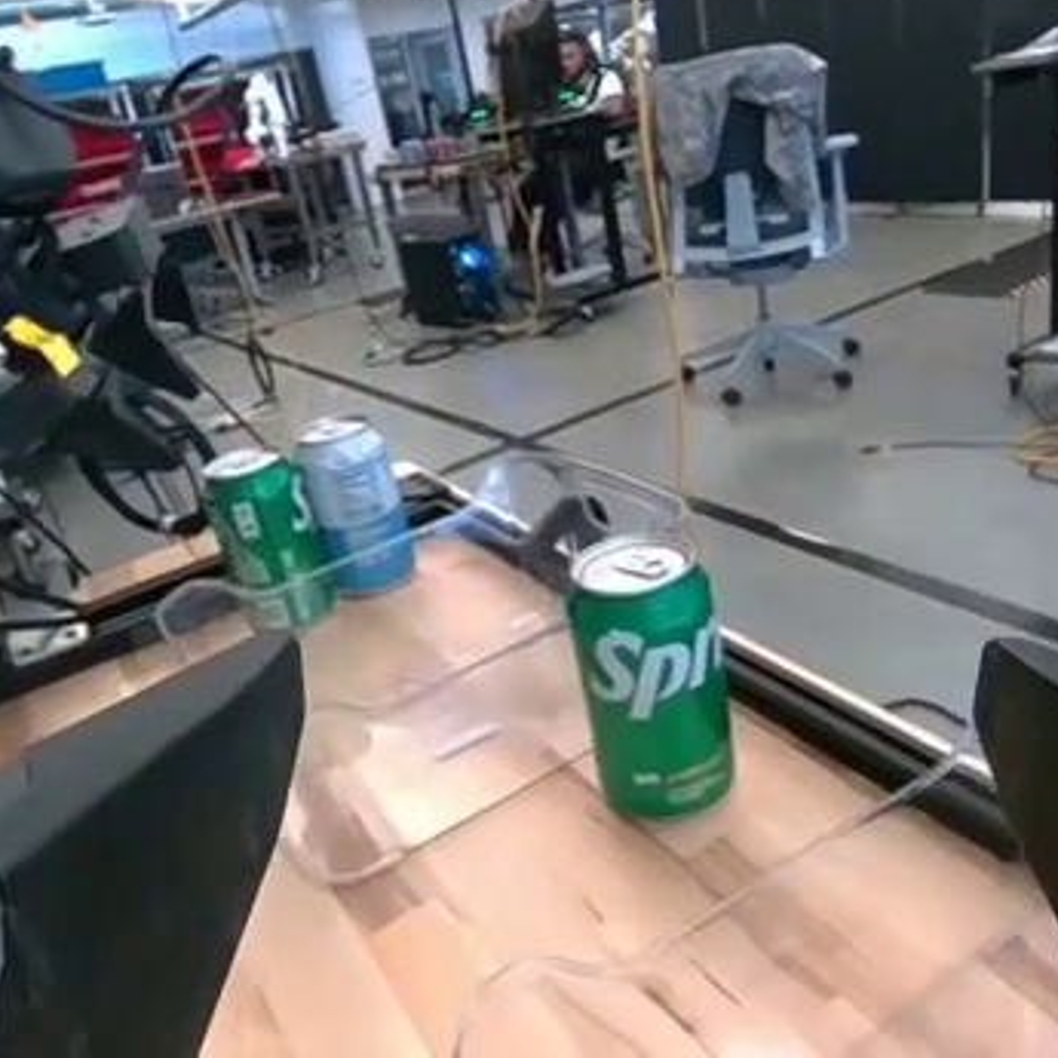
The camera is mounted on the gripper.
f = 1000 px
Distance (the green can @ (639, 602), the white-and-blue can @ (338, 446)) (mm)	340
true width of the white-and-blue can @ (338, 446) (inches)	2.4
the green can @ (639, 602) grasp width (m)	0.059
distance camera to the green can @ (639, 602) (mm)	415
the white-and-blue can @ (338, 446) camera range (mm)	690
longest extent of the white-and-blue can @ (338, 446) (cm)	12.9
